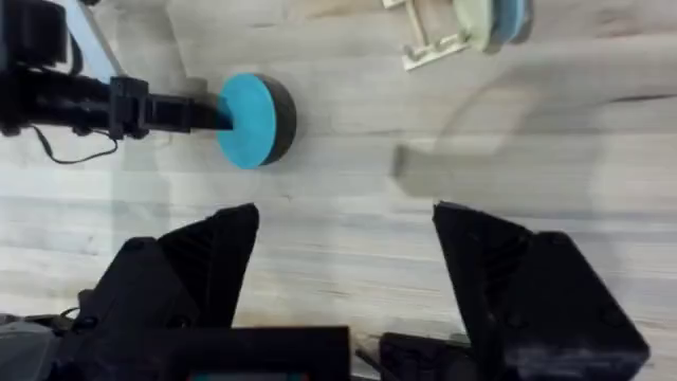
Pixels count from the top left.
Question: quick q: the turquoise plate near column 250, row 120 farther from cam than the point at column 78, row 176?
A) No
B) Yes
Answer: A)

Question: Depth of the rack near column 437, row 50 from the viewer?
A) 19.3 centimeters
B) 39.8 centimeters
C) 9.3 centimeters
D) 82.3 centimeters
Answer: B)

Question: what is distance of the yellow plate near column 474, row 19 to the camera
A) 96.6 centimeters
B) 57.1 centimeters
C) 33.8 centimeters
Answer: C)

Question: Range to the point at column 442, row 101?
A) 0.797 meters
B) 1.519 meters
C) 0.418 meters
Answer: C)

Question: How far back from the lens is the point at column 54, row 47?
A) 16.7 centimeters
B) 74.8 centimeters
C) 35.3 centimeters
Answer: C)

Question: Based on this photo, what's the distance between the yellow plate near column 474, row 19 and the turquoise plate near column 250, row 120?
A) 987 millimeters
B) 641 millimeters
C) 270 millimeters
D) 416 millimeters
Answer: C)

